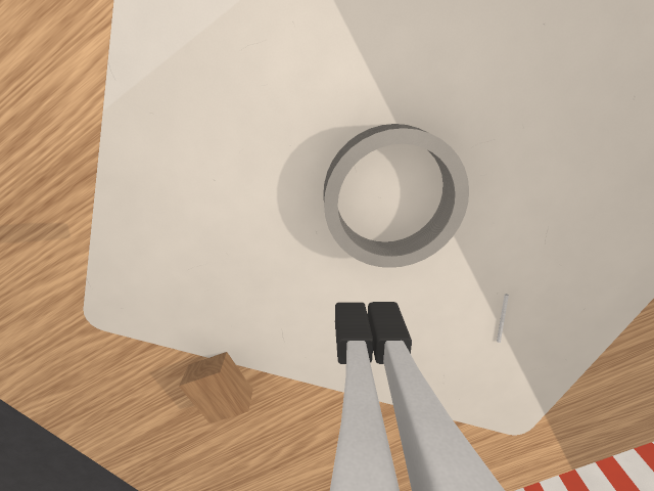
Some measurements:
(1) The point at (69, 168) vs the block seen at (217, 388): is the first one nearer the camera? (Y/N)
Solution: Y
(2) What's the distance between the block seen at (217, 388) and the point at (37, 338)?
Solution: ~159 millimetres
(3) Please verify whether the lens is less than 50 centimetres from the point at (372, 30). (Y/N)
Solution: Y
